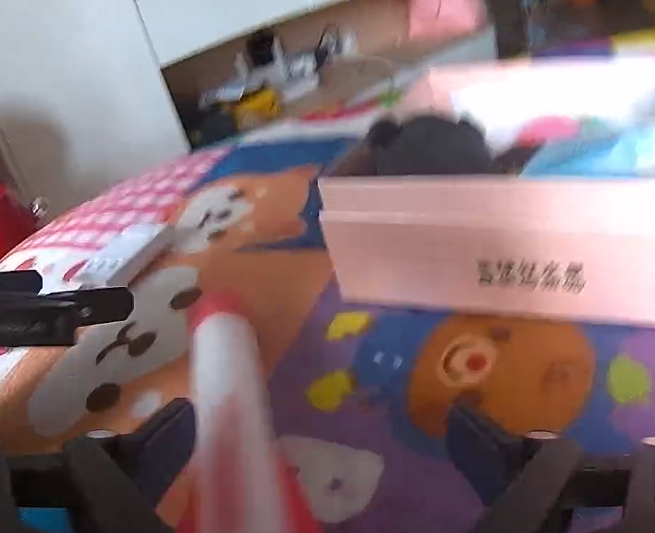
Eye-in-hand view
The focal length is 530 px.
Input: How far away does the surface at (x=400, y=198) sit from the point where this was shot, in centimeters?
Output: 22.4 centimeters, roughly.
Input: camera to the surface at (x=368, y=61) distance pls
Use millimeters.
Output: About 1915 millimeters from the camera.
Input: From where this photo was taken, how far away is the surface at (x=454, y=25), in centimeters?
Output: That's 210.7 centimeters.
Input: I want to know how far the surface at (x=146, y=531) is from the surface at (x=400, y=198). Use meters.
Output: Roughly 0.184 meters.
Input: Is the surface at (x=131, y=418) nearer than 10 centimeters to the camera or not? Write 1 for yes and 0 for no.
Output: 0
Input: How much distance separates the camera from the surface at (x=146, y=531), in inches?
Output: Maybe 2.4 inches.
